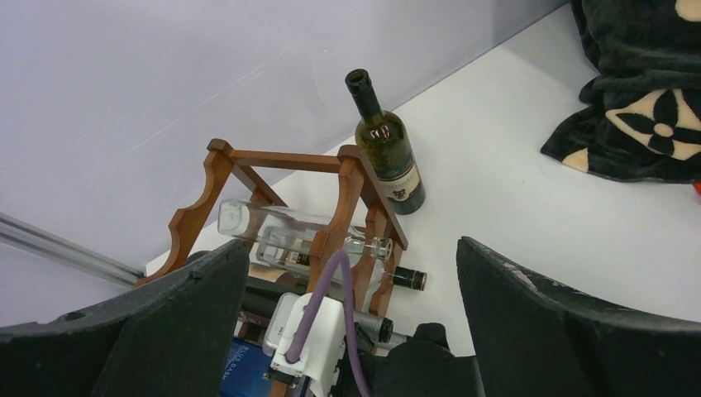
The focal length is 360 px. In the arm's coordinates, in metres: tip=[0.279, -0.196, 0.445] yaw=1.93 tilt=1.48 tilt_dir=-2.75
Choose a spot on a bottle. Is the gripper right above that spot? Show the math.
Bottle: pixel (380, 131)
Where the gripper would land: (451, 378)
Offset right in the image ~ -0.033 m
Offset up in the image ~ 0.281 m
Image right, in the arm's axes = (cos(yaw), sin(yaw)) = (cos(1.93), sin(1.93)) = (-0.352, 0.936)
Image up, in the arm's axes = (-sin(yaw), cos(yaw)) = (-0.936, -0.352)
Move = offset right * image right + offset up * image up = -0.033 * (-0.352, 0.936) + 0.281 * (-0.936, -0.352) = (-0.251, -0.130) m
Target = tip + move = (0.279, -0.196) + (-0.251, -0.130) = (0.028, -0.326) m
Distance to move = sqrt((-0.251)**2 + (-0.130)**2) = 0.283 m
Lined up (within 0.02 m)? 0.283 >= 0.02, so no
